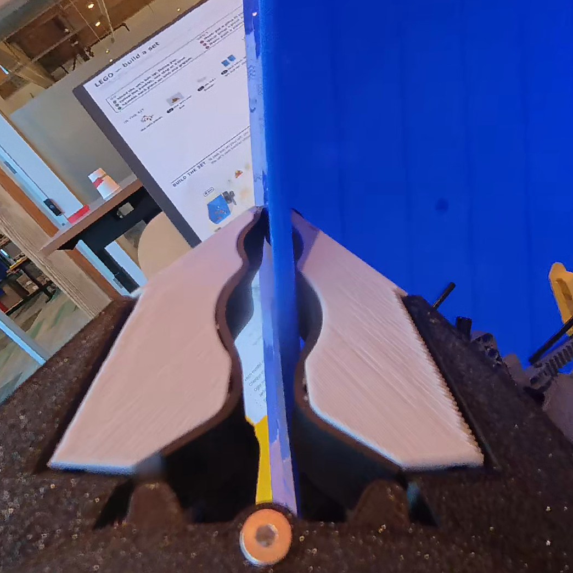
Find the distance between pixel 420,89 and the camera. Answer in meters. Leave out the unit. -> 0.204
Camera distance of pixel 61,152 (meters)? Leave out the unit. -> 3.481
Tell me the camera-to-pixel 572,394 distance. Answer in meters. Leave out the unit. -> 0.216
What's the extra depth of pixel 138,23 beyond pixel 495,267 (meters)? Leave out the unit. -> 4.495
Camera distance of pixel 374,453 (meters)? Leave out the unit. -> 0.068
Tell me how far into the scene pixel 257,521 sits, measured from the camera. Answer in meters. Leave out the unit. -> 0.056
